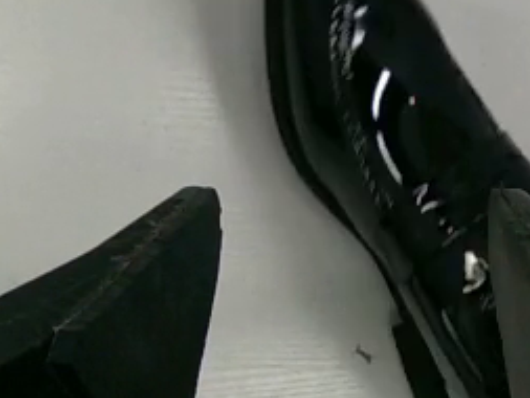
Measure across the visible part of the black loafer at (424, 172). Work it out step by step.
Physical size ≈ 8.7 cm
Edge pixels: (338, 217), (502, 132)
Apparent size = √((502 − 338)² + (217 − 132)²) = 185 px
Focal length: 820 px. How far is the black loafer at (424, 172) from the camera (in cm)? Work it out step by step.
Depth = focal length × physical size ÷ apparent size = 820 × 8.7 ÷ 185 = 38.6 cm
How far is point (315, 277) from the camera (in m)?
0.428
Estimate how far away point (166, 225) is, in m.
0.121
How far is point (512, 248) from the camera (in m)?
0.125
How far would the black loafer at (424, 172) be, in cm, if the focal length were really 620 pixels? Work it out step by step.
Depth = focal length × physical size ÷ apparent size = 620 × 8.7 ÷ 185 = 29.2 cm
